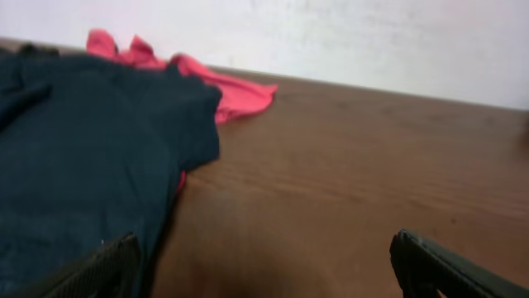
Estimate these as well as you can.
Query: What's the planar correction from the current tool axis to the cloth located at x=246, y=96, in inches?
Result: The in-plane displacement from the gripper axis to the cloth located at x=246, y=96 amounts to 1.4 in to the left and 2.1 in down.
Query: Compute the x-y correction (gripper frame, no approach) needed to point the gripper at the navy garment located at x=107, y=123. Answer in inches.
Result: The in-plane displacement from the gripper axis to the navy garment located at x=107, y=123 amounts to 6.3 in to the left and 0.9 in down.
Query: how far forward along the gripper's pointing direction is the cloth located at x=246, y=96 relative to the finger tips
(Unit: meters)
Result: It's 0.403 m.
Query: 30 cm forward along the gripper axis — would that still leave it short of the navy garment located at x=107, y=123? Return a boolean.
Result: False
